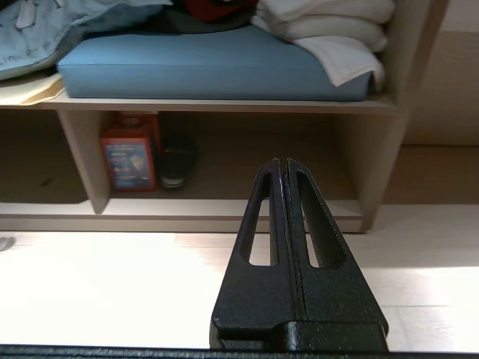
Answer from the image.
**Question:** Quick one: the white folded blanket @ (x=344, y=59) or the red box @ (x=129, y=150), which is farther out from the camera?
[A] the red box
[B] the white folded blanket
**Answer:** A

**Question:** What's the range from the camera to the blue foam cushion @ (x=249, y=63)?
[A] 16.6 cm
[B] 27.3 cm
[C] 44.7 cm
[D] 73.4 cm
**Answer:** D

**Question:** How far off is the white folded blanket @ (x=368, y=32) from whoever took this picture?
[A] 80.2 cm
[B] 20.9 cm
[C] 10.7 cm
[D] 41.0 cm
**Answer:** A

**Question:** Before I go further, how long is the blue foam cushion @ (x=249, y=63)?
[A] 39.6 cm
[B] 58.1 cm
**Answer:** B

